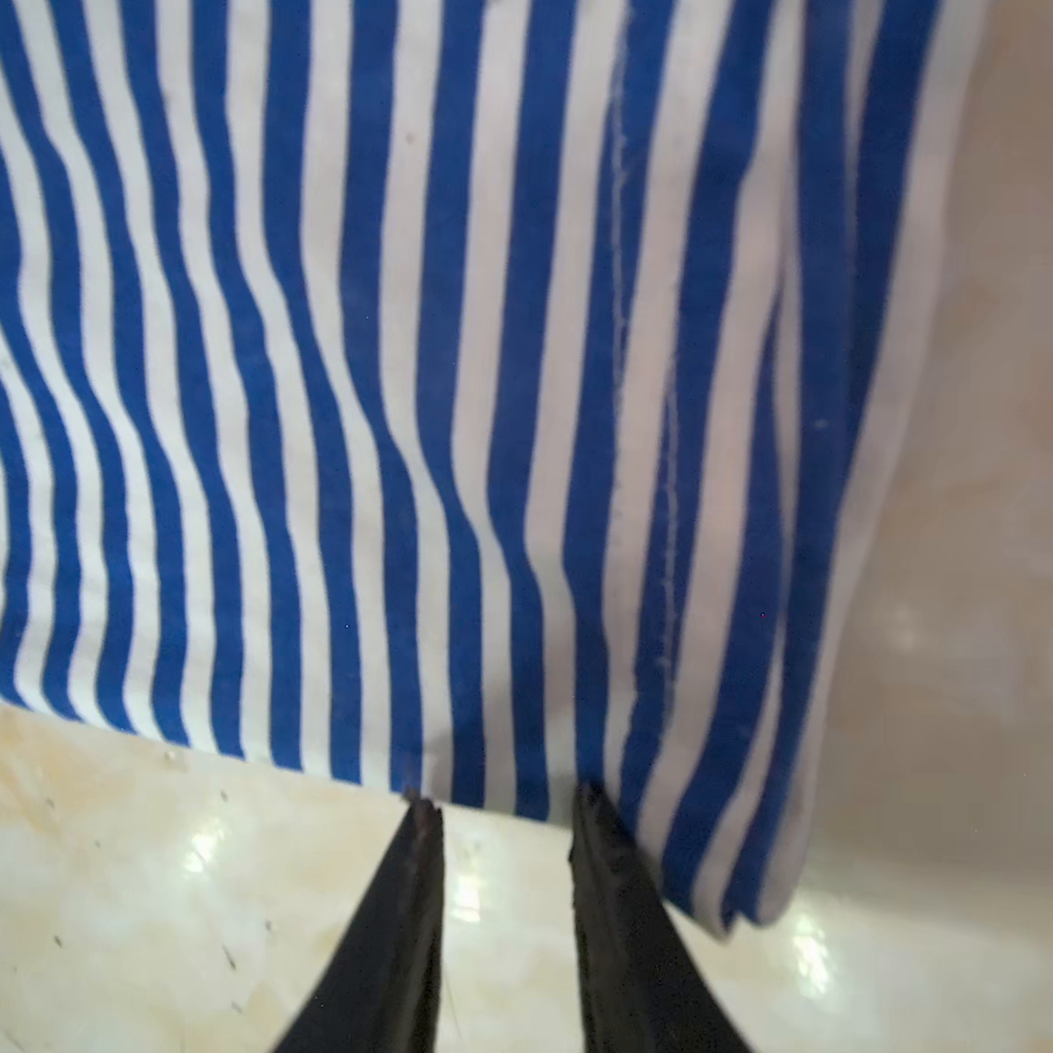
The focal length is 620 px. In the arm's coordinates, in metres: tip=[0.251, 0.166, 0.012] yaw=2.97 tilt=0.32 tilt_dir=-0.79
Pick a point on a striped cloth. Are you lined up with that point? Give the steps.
Striped cloth: pixel (263, 337)
Spot straight below the gripper: (521, 823)
Gap right in the image ~ -0.037 m
Gap up in the image ~ 0.070 m
Image right, in the arm's axes = (cos(yaw), sin(yaw)) = (cos(2.97), sin(2.97)) = (-0.985, 0.171)
Image up, in the arm's axes = (-sin(yaw), cos(yaw)) = (-0.171, -0.985)
Move = gap right * image right + gap up * image up = -0.037 * (-0.985, 0.171) + 0.070 * (-0.171, -0.985) = (0.024, -0.075) m
New position = tip + move = (0.251, 0.166) + (0.024, -0.075) = (0.275, 0.091) m
Distance to move = sqrt(0.024**2 + (-0.075)**2) = 0.079 m
Lined up (within 0.02 m)? 0.079 >= 0.02, so no
